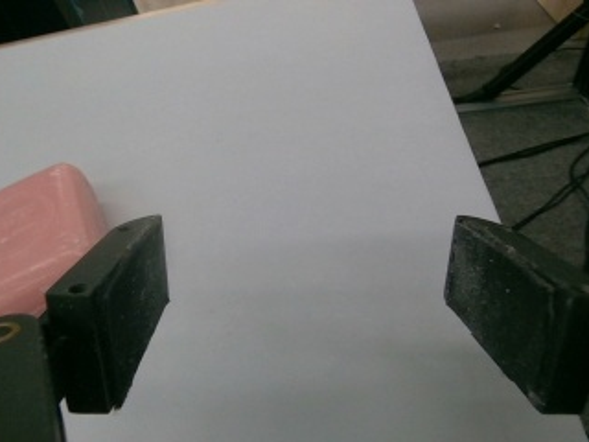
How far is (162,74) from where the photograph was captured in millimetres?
295

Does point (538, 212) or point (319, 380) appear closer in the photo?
point (319, 380)

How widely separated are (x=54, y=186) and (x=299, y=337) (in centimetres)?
12.4

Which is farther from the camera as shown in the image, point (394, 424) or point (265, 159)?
point (265, 159)

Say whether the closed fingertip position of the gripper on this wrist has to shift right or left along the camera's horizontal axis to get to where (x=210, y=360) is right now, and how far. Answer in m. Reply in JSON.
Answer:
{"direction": "left", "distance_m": 0.031}

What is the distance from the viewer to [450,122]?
0.190 metres

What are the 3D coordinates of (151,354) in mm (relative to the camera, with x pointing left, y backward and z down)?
(50, -136, 46)

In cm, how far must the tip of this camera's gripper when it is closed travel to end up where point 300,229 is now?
5.0

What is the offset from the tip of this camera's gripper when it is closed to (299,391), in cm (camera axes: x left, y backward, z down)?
(0.2, -0.7, 4.4)

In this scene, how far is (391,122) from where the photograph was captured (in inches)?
7.81

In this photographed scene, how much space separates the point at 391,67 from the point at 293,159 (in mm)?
90

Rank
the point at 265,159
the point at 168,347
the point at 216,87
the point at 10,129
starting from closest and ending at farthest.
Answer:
1. the point at 168,347
2. the point at 265,159
3. the point at 216,87
4. the point at 10,129

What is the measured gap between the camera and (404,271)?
0.466 feet

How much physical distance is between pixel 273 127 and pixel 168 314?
113 mm

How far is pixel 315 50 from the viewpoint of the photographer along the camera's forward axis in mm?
265

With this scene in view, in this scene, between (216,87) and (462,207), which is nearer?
(462,207)

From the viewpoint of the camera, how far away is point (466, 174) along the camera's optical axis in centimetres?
16.8

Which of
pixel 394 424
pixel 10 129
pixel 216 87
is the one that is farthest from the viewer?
pixel 10 129

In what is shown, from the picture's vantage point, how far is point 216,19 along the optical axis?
353 millimetres

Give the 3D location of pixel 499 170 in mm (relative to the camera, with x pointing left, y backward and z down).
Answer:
(-377, -753, -94)

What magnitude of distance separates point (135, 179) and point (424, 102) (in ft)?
0.507

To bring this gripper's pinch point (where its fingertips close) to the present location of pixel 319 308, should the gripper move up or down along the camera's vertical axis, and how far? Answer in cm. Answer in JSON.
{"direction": "down", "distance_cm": 2.3}

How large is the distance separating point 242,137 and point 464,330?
0.144 metres

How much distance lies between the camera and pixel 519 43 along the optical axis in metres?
0.922

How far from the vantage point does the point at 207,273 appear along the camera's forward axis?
156 mm

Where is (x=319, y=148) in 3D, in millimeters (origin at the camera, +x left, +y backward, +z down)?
(-12, -195, -35)

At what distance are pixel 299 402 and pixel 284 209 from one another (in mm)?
80
